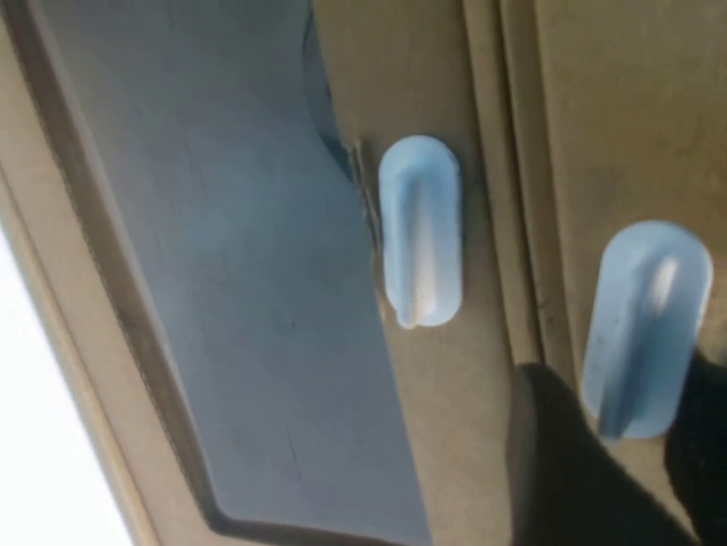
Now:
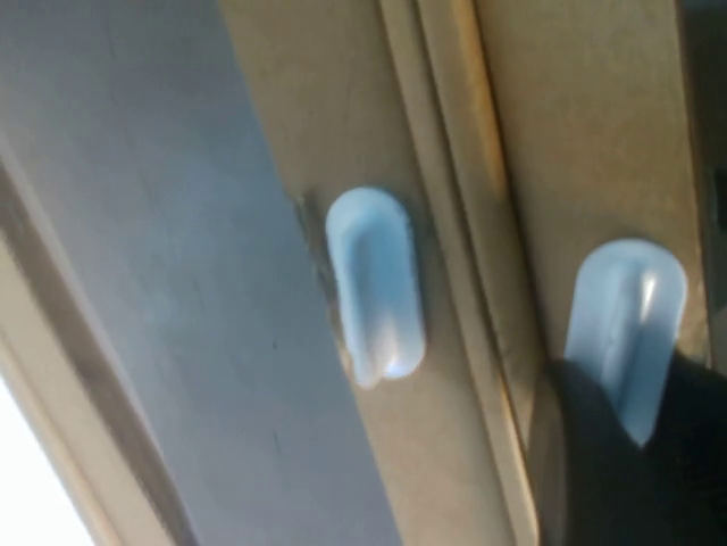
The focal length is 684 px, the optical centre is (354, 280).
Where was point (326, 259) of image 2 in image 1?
[376, 205]
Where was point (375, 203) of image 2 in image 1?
[429, 149]
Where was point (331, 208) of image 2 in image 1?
[385, 154]
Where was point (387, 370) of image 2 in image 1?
[423, 317]
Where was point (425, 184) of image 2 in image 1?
[477, 134]
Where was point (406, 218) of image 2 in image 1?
[457, 167]
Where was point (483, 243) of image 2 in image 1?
[527, 192]
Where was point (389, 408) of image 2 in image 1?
[421, 355]
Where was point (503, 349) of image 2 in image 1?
[538, 296]
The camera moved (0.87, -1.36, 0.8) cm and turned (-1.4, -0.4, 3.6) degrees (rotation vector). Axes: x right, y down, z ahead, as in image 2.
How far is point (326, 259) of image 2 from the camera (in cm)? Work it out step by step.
Match in image 1: (376, 205)
Lens distortion: small
With the camera's turn undone = (376, 205) rotated by (1.4, 0.4, -3.6) degrees = (376, 187)
Disparity in y = 187 - 259 = -72 px
Pixels from centre = 187 - 280 = -93 px
Depth = (focal length · move down - pixels from centre · move ahead) / disparity = (684 · (-1.36) - (-93) · 0.8) / (-72) = (-930.24 - (-74.4)) / (-72) = -855.84 / (-72) = 11.9 cm
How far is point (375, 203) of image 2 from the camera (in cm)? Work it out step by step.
Match in image 1: (429, 149)
Lens distortion: small
With the camera's turn undone = (429, 149) rotated by (1.4, 0.4, -3.6) degrees = (425, 127)
Disparity in y = 127 - 203 = -76 px
Pixels from centre = 127 - 280 = -153 px
Depth = (focal length · move down - pixels from centre · move ahead) / disparity = (684 · (-1.36) - (-153) · 0.8) / (-76) = (-930.24 - (-122.4)) / (-76) = -807.84 / (-76) = 10.6 cm
